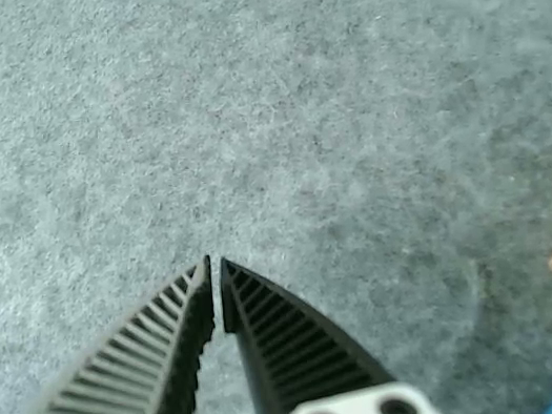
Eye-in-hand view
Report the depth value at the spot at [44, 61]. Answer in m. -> Around 0.235 m.
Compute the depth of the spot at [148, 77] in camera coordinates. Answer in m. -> I'd say 0.213 m.
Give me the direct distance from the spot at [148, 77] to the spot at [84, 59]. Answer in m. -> 0.040 m or so.
